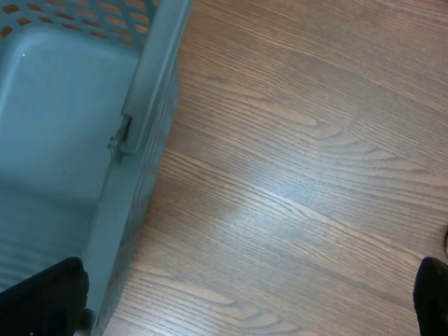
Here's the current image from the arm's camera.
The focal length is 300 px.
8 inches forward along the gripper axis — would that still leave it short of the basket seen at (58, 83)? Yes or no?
yes
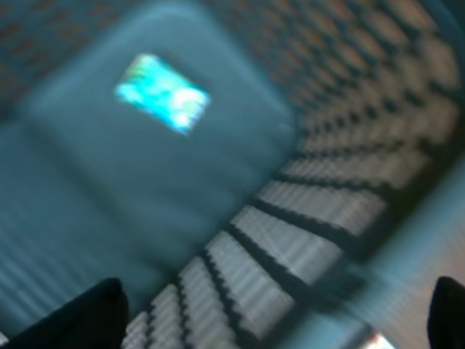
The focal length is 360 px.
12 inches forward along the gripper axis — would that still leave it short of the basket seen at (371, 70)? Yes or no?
no
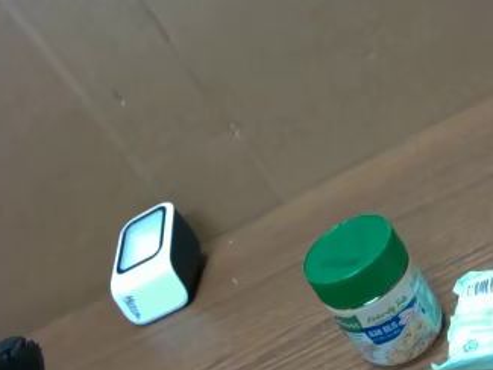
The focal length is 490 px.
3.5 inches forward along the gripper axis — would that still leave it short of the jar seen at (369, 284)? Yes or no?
yes
